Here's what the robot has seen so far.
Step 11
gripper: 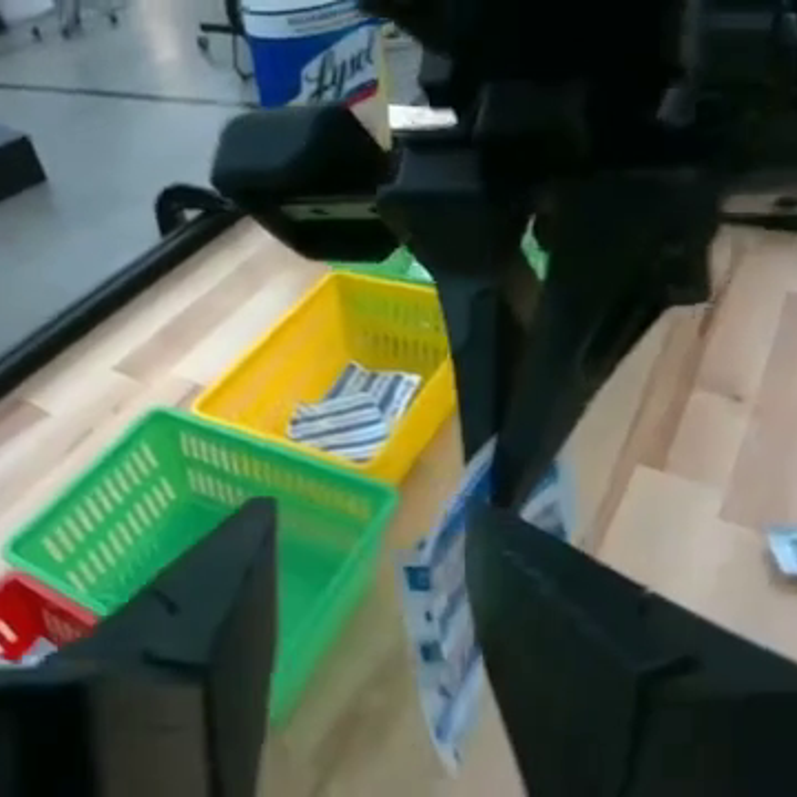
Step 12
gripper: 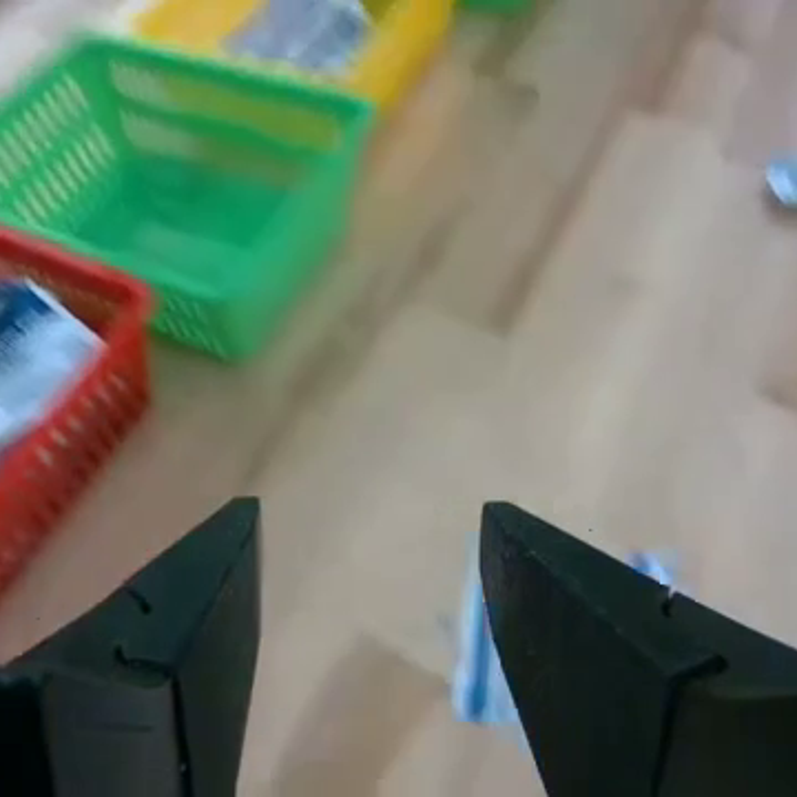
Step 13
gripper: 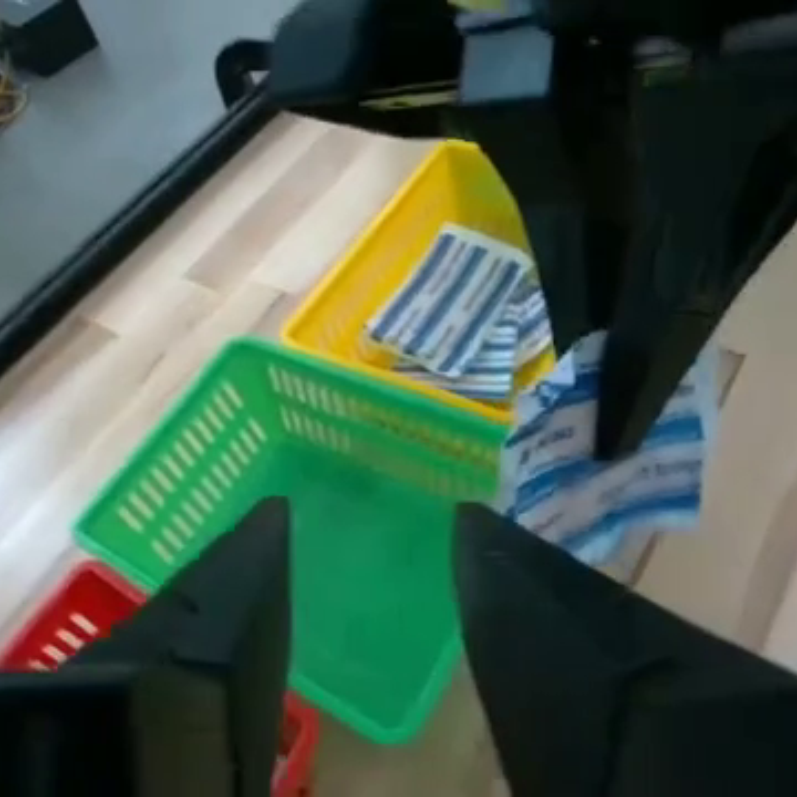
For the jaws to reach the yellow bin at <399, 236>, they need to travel 0.032m right, 0.013m up and 0.265m forward.
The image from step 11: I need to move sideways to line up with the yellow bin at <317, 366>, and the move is 0.008m left.
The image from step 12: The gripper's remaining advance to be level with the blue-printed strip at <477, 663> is 0.078m.
